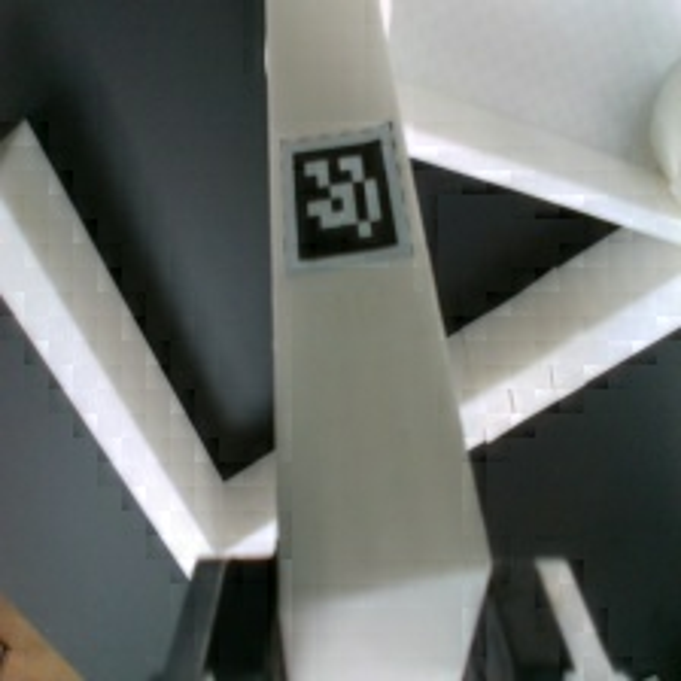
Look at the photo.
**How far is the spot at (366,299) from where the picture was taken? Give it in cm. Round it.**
8cm.

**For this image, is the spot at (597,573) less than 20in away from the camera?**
yes

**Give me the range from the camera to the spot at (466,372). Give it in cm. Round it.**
25cm from the camera.

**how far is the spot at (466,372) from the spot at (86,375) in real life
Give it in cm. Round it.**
Roughly 18cm.

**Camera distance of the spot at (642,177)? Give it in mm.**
It's about 219mm away.

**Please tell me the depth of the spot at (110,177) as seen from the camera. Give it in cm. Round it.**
About 22cm.

